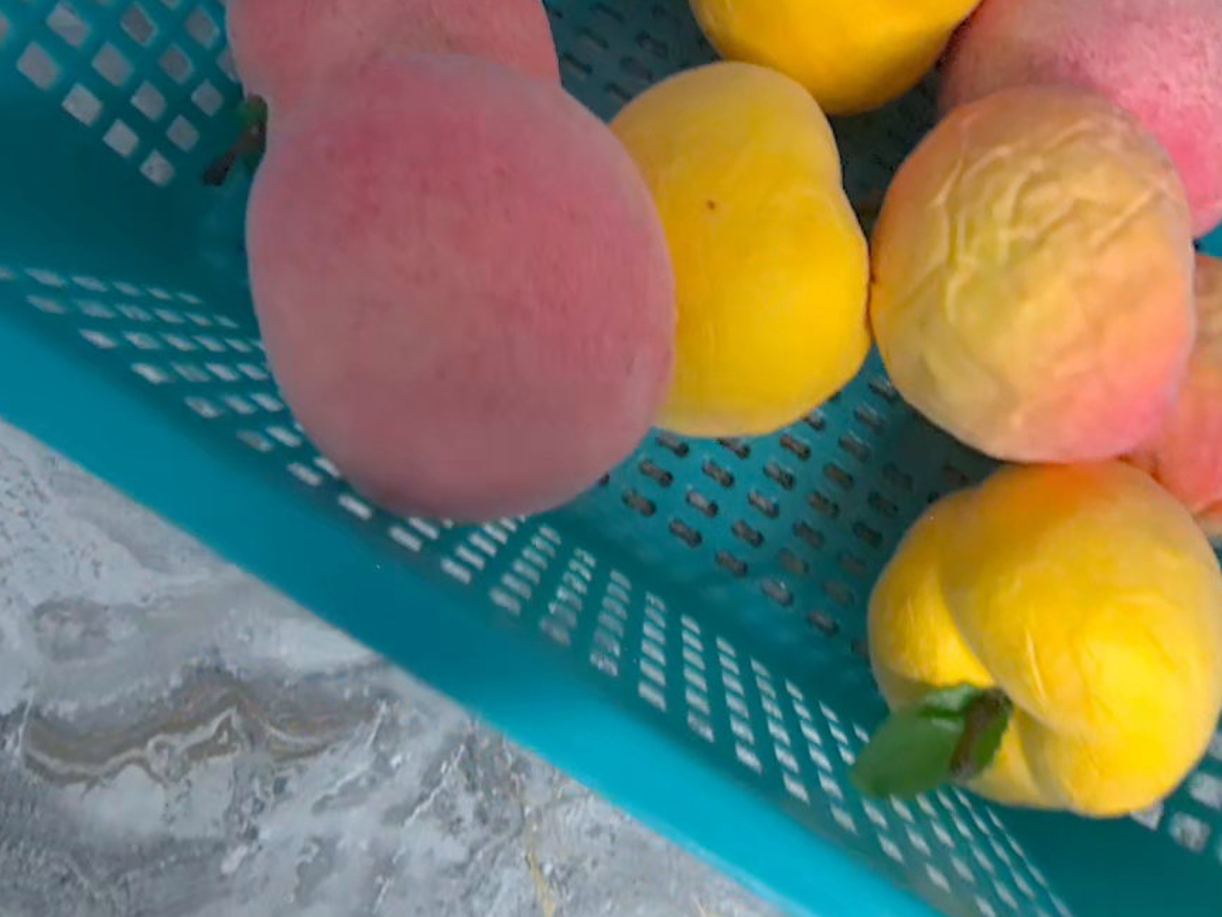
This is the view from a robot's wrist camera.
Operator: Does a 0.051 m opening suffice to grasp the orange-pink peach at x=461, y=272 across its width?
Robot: no
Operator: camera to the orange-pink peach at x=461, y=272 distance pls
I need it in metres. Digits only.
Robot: 0.141
